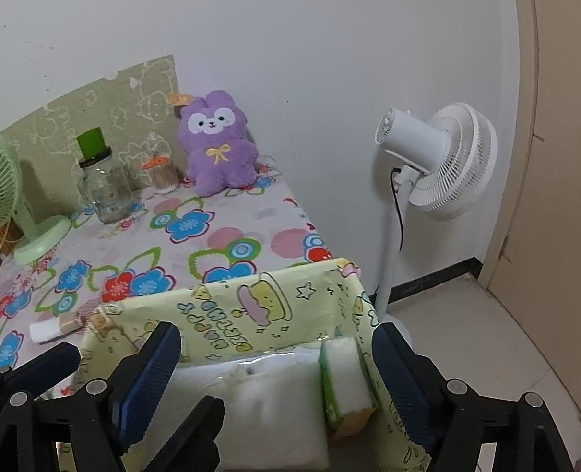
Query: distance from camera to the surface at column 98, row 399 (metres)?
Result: about 0.062 metres
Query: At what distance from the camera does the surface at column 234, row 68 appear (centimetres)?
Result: about 55.9 centimetres
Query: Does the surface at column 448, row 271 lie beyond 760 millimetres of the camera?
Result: yes
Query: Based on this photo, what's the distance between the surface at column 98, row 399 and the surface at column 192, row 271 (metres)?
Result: about 0.313 metres
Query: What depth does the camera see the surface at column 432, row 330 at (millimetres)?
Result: about 1062 millimetres
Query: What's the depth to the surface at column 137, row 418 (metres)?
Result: about 0.065 metres
